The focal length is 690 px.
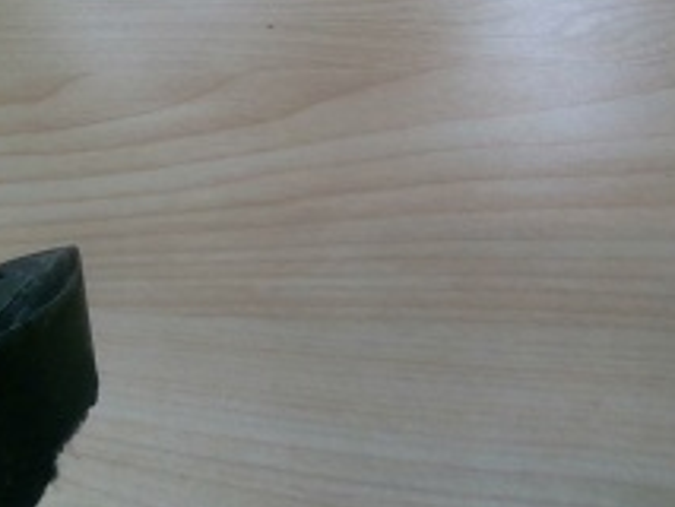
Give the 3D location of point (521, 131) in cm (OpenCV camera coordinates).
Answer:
(4.7, -3.1, 17.2)

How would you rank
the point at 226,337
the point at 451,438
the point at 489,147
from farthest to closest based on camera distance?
the point at 489,147
the point at 226,337
the point at 451,438

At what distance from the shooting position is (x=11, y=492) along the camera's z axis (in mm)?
73

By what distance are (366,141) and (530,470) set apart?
0.093m

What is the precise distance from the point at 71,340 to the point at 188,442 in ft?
0.188

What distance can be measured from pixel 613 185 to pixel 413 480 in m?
0.082

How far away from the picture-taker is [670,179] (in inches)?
6.09

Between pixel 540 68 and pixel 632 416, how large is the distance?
0.335 feet

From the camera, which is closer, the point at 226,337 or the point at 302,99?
the point at 226,337

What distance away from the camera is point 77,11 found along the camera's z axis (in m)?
0.242

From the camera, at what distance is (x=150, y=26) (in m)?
0.228

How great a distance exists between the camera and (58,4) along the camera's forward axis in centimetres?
24.7

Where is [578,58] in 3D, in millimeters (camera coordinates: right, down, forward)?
(67, -54, 185)

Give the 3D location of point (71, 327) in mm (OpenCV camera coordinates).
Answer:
(-31, 9, 83)

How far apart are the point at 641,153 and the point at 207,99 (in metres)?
0.118

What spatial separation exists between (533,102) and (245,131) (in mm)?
77

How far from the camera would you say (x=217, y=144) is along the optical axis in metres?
0.186

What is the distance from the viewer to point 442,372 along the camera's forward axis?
0.135 m

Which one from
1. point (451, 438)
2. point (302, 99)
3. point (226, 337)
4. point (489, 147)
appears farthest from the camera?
point (302, 99)

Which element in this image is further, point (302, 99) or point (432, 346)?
point (302, 99)

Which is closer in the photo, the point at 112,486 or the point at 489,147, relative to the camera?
the point at 112,486

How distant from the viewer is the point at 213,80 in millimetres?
204

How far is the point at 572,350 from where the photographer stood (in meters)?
0.133
